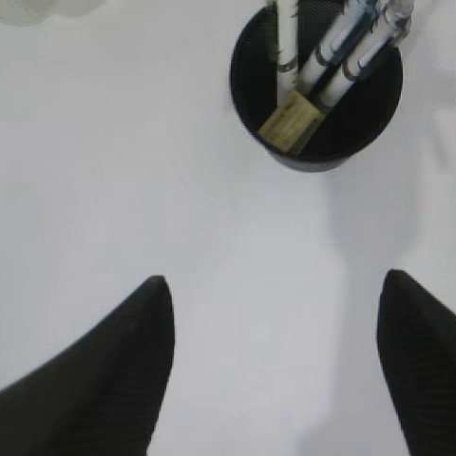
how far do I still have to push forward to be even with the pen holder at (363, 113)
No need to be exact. 16 centimetres.
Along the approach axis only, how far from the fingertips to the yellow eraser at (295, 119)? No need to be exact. 14 centimetres.
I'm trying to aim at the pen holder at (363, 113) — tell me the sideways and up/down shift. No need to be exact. Right by 5 centimetres / up by 1 centimetre.
